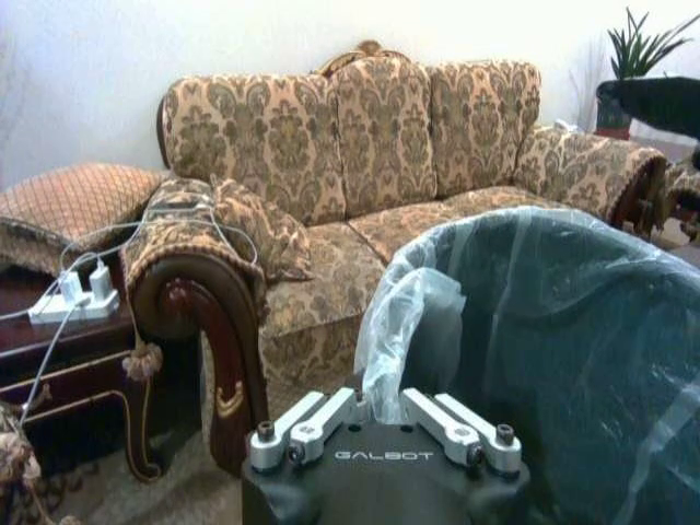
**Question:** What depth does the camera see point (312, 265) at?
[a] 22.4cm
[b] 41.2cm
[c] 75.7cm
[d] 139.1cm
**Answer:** [d]

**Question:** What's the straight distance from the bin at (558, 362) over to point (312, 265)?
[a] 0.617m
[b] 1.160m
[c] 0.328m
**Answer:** [b]

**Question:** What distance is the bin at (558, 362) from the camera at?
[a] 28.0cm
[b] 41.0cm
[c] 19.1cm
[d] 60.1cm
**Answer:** [a]

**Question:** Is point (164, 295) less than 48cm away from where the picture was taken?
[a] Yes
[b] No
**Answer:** [b]

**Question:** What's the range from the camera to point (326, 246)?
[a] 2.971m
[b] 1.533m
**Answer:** [b]

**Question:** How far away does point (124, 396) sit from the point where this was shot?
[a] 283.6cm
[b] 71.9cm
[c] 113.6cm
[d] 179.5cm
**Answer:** [c]

